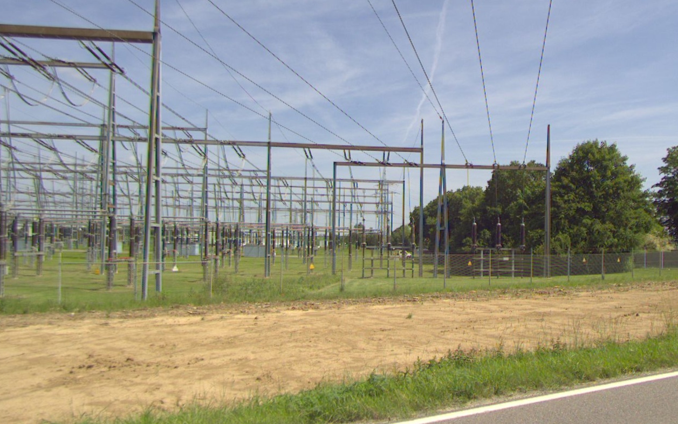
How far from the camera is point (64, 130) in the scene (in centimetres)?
6515

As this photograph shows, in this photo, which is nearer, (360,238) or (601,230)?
(360,238)

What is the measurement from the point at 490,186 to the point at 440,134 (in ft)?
112

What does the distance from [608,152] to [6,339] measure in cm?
5157

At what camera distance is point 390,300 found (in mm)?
19879

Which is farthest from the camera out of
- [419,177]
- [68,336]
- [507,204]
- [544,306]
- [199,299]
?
[507,204]

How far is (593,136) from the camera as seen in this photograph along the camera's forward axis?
51667 mm

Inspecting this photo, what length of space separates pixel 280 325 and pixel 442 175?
32621 mm

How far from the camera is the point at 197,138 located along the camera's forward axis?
64.2 m

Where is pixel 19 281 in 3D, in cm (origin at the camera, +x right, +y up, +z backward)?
(-2610, -558, -4726)

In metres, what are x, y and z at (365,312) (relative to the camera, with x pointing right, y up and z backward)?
(0.85, -2.93, -16.06)

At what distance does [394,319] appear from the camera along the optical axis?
13.9 m

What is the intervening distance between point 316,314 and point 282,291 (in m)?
7.00

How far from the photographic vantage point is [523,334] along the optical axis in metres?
11.1

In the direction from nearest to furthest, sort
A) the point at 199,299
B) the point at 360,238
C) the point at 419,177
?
the point at 199,299
the point at 360,238
the point at 419,177

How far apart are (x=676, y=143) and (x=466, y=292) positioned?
46533 millimetres

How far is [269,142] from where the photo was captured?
64340 millimetres

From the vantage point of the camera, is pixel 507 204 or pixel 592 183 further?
pixel 507 204

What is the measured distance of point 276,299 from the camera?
2063cm

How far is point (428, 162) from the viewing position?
43.9 m

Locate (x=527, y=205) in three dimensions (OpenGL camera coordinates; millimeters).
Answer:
(19956, 687, -54384)

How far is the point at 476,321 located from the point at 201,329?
657cm

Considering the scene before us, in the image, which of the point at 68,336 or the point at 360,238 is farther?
the point at 360,238
